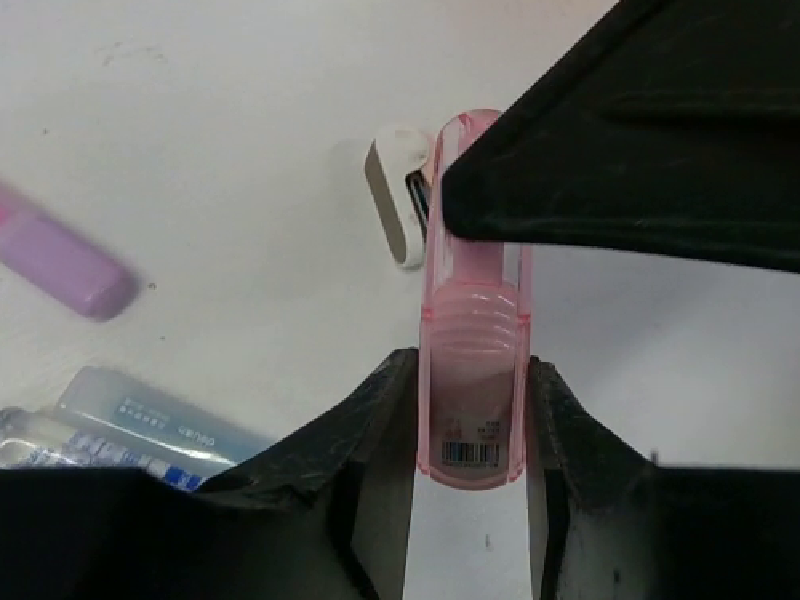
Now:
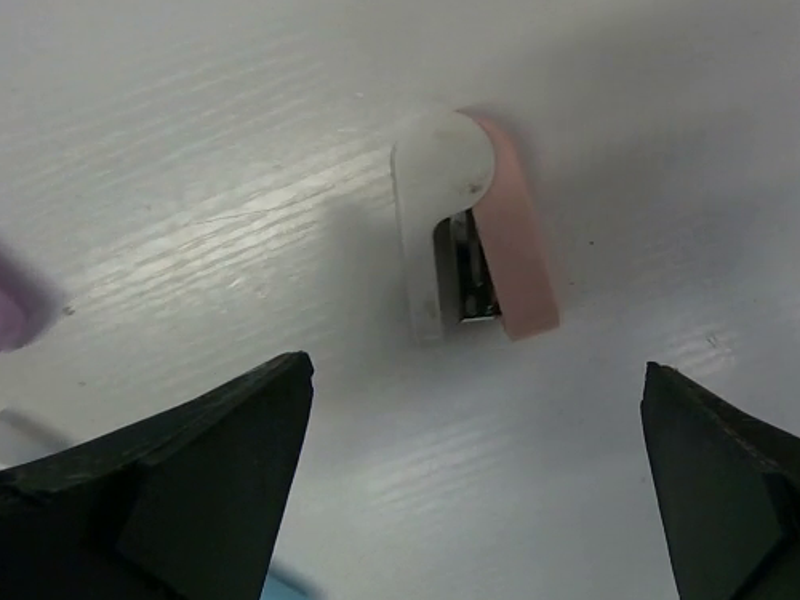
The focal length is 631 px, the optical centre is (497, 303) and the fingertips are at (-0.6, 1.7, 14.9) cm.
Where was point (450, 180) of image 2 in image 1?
[408, 152]
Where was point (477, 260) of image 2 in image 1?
[429, 196]
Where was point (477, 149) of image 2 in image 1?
[419, 138]
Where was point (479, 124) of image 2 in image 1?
[417, 129]
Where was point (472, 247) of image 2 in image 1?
[425, 189]
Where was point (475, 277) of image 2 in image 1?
[427, 204]
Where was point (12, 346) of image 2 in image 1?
[106, 308]
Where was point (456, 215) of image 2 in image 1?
[414, 171]
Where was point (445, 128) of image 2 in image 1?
[401, 129]
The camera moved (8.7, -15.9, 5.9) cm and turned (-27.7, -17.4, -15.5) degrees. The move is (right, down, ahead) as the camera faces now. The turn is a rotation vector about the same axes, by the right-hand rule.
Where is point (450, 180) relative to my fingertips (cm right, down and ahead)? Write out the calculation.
Match in image 1: (408, 152)
Lens distortion: small
Without the rotation = (408, 152) rotated by (27.7, 17.4, 15.5) degrees = (715, -249)
Shift in y = -249 - 180 = -429 px
Pixels from centre = -249 - 303 = -552 px
Depth = (focal length * move down - pixels from centre * move ahead) / shift = (631 * (-15.9) - (-552) * 5.9) / (-429) = (-10032.9 - (-3256.8)) / (-429) = -6776.1 / (-429) = 15.8 cm
Right of the camera = (x - centre x) * depth / focal length = (450 - 497) * 15.8 / 631 = -1.2 cm
Down from the camera = (y - centre y) * depth / focal length = (180 - 303) * 15.8 / 631 = -3.1 cm
From the fingertips = (right, down, depth) - fingertips = (-1.2, -3.1, 15.8) - (-0.6, 1.7, 14.9) = (-0.6, -4.8, 0.9) cm
Between the fingers? no
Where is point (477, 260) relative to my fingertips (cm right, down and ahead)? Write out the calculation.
Match in image 1: (429, 196)
Lens distortion: small
Without the rotation = (429, 196) rotated by (27.7, 17.4, 15.5) degrees = (722, -174)
Shift in y = -174 - 260 = -434 px
Pixels from centre = -174 - 303 = -477 px
Depth = (focal length * move down - pixels from centre * move ahead) / shift = (631 * (-15.9) - (-477) * 5.9) / (-434) = (-10032.9 - (-2814.3)) / (-434) = -7218.6 / (-434) = 16.6 cm
Right of the camera = (x - centre x) * depth / focal length = (477 - 497) * 16.6 / 631 = -0.5 cm
Down from the camera = (y - centre y) * depth / focal length = (260 - 303) * 16.6 / 631 = -1.1 cm
From the fingertips = (right, down, depth) - fingertips = (-0.5, -1.1, 16.6) - (-0.6, 1.7, 14.9) = (0.1, -2.8, 1.7) cm
Between the fingers? no
